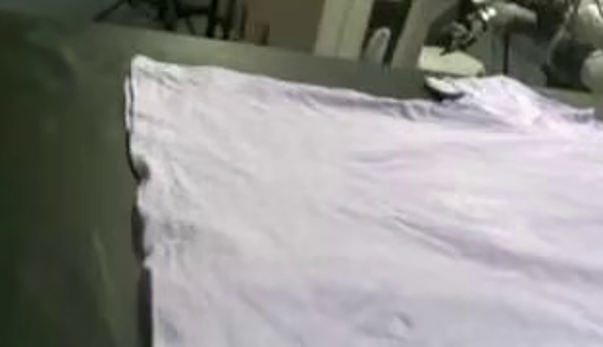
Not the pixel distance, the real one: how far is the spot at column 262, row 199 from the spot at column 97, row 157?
11.5 centimetres.

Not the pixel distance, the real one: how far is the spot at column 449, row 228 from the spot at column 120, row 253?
23.1 centimetres.

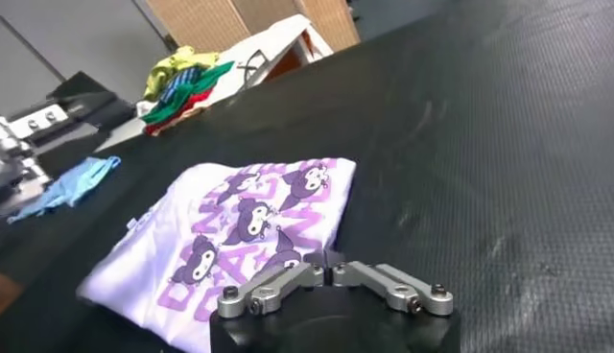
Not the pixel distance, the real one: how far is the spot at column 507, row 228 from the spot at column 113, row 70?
422.8 centimetres.

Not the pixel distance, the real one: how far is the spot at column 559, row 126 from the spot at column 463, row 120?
7.0 centimetres.

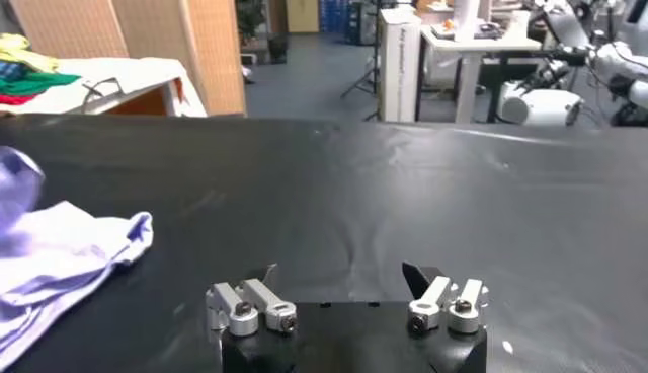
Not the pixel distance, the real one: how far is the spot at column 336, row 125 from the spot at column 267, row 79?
380.7 centimetres.

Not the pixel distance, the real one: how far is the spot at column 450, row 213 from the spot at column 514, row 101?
248.7 centimetres.

